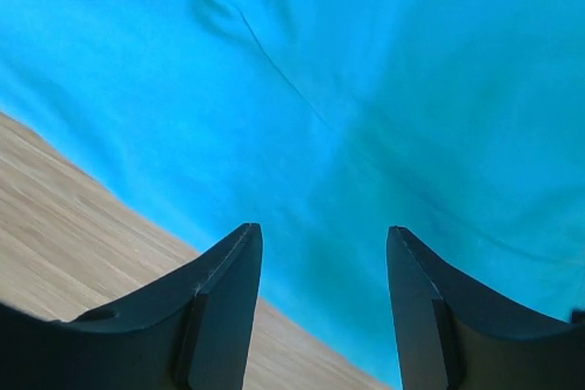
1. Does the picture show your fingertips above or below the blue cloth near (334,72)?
below
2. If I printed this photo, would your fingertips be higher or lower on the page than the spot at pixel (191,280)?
higher
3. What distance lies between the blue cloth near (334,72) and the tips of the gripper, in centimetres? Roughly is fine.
8 centimetres
